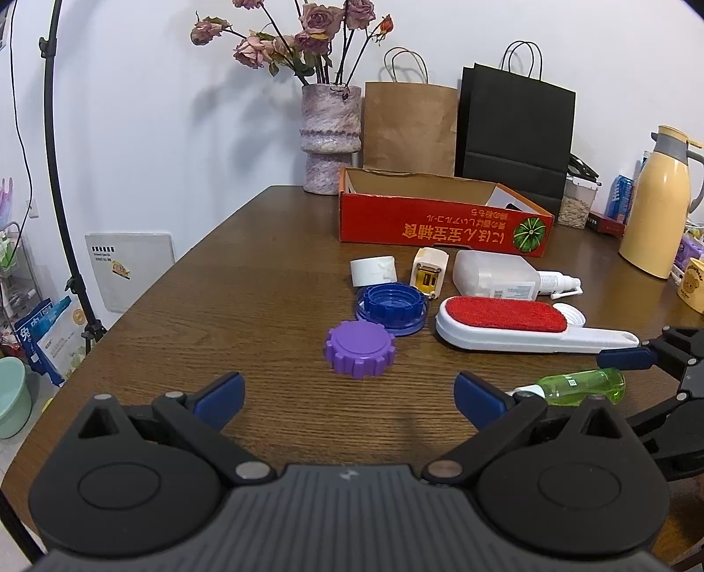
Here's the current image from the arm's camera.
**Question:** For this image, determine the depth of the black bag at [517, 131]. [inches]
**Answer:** Approximately 22.2 in.

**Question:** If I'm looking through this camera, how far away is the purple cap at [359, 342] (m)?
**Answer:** 0.241 m from the camera.

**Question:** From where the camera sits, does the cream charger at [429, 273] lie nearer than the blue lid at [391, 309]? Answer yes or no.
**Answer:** No.

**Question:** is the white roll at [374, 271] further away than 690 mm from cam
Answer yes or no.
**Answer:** No.

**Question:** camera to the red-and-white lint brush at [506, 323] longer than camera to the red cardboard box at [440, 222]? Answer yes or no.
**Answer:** No.

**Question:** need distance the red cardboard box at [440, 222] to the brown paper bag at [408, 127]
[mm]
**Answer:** Straight line: 326 mm.

